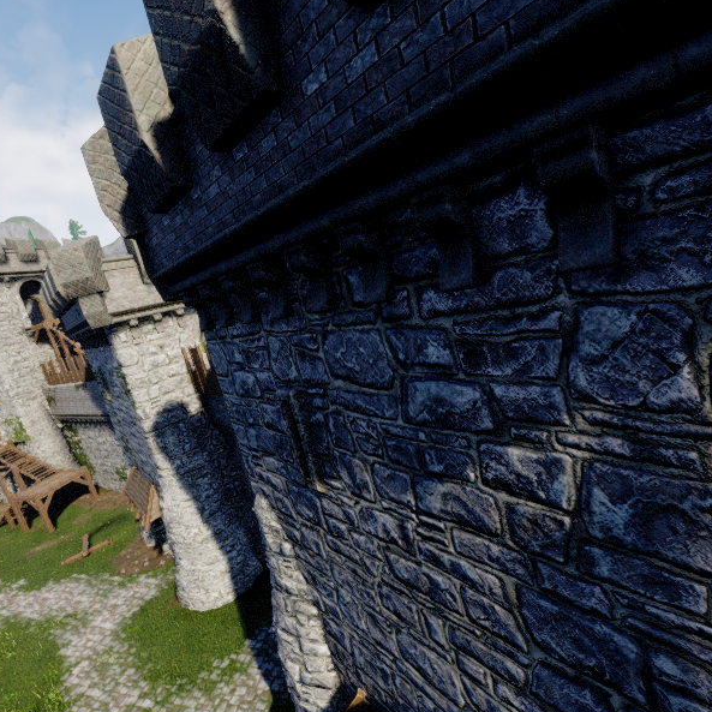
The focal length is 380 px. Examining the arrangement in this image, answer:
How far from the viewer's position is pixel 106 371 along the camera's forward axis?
1961 centimetres

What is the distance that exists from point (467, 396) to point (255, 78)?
358 centimetres

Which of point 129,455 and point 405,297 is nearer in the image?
point 405,297

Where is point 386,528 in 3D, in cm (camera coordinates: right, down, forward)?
(43, 252, 557)

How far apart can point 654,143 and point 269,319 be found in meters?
5.02

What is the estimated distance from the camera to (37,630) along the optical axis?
18.9 m

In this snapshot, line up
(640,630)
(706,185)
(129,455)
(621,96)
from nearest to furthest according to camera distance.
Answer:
(621,96)
(706,185)
(640,630)
(129,455)

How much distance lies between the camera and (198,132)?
4.40m

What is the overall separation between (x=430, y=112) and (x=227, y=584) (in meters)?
21.2

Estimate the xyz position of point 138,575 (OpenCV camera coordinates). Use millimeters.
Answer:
(-12514, 12657, 21721)

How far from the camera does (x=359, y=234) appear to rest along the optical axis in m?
3.76

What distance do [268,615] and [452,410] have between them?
1767 centimetres

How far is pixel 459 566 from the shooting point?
4.68 meters

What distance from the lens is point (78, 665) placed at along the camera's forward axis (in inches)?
650

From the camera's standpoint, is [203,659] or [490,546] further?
[203,659]

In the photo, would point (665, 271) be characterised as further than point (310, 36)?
No

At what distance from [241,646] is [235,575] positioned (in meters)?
3.39

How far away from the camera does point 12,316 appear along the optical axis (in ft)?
108

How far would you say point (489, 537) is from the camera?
165 inches

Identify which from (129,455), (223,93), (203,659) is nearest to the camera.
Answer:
(223,93)

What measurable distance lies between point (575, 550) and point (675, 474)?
1.21 metres

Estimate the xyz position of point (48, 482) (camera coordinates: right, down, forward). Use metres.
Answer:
(-25.10, 10.32, 30.73)

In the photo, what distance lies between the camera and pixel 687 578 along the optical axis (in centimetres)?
291
